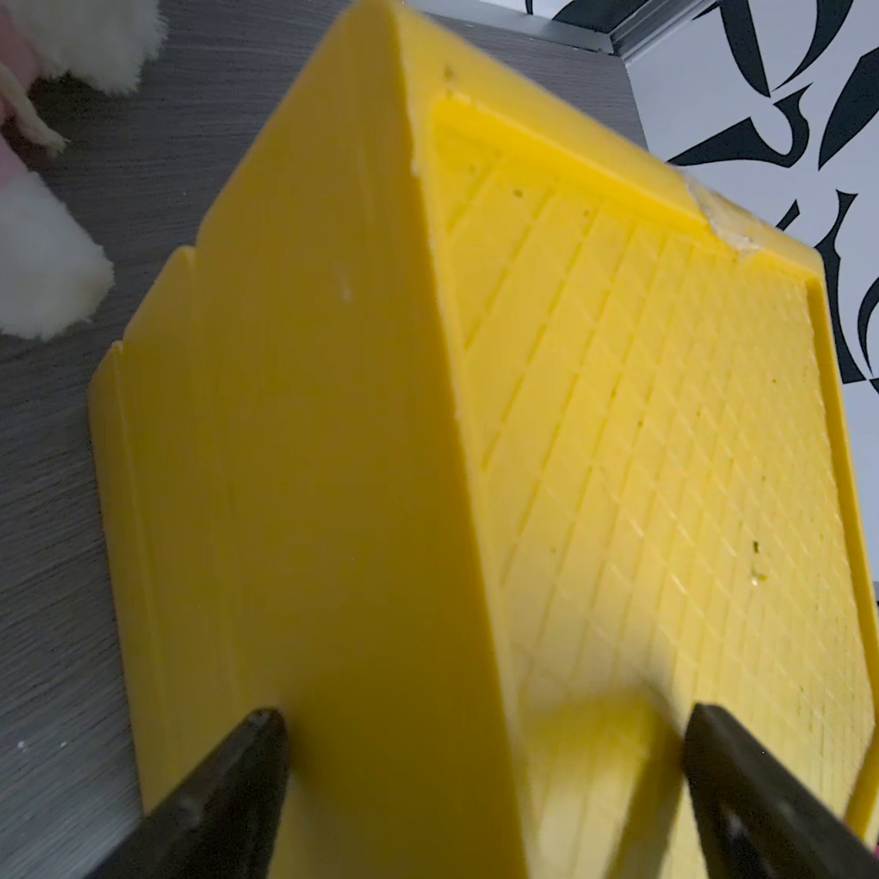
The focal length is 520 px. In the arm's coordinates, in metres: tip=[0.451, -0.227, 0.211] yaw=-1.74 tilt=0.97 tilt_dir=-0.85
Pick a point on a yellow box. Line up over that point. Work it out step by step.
Yellow box: pixel (475, 474)
Going straight down, the gripper lands at: (476, 738)
Offset right in the image ≈ -0.026 m
Offset up in the image ≈ 0.039 m
Image right, in the arm's axes = (cos(yaw), sin(yaw)) = (cos(-1.74), sin(-1.74)) = (-0.168, -0.986)
Image up, in the arm's axes = (-sin(yaw), cos(yaw)) = (0.986, -0.168)
Move = offset right * image right + offset up * image up = -0.026 * (-0.168, -0.986) + 0.039 * (0.986, -0.168) = (0.043, 0.019) m
New position = tip + move = (0.451, -0.227) + (0.043, 0.019) = (0.494, -0.208) m
Length of the move = sqrt(0.043^2 + 0.019^2) = 0.047 m
Lined up before moving (within 0.02 m)? 0.047 >= 0.02, so no
